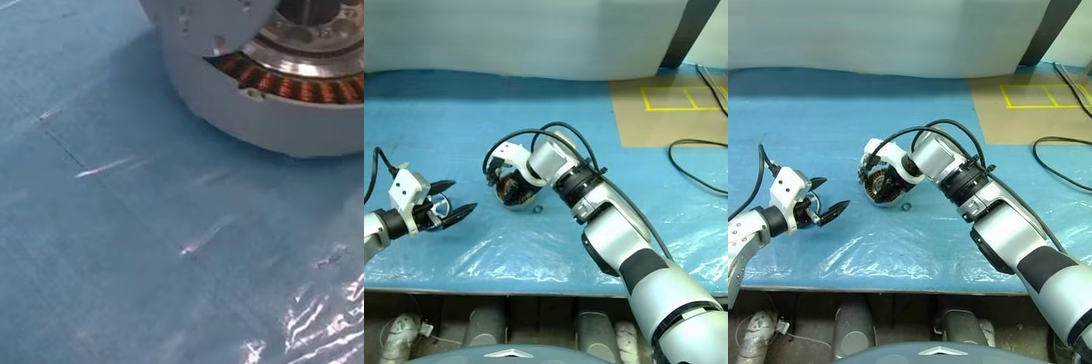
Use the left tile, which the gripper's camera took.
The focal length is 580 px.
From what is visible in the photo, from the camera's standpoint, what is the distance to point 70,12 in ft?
0.71

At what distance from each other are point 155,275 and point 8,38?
0.366 feet

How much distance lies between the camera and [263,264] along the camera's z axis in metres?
0.16

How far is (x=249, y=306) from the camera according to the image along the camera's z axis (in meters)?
0.16

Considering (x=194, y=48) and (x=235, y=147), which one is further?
(x=235, y=147)

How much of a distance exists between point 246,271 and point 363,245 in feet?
0.11

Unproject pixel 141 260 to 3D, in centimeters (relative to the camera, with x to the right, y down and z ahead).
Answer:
(-1.2, 2.1, 16.2)

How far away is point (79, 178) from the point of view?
0.18 metres

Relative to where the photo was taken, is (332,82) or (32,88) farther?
(32,88)

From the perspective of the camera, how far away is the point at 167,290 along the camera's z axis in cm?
15.8

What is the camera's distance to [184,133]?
0.19m

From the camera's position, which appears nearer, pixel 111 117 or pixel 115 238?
pixel 115 238

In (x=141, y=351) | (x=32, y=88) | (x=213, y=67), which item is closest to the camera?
(x=141, y=351)

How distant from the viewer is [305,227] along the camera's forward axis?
6.69 inches

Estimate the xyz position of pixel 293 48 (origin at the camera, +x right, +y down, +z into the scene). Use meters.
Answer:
(0.033, -0.040, 0.175)

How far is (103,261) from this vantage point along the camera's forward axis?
0.530 feet

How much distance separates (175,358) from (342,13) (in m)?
0.12

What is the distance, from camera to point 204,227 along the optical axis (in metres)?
0.17

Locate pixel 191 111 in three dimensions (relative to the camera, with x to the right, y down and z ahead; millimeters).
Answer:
(3, -24, 194)

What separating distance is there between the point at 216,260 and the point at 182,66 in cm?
6.1

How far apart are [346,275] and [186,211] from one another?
0.151 ft

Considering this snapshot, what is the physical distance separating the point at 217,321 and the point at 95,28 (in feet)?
0.39

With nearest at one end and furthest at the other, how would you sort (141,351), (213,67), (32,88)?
(141,351) → (213,67) → (32,88)
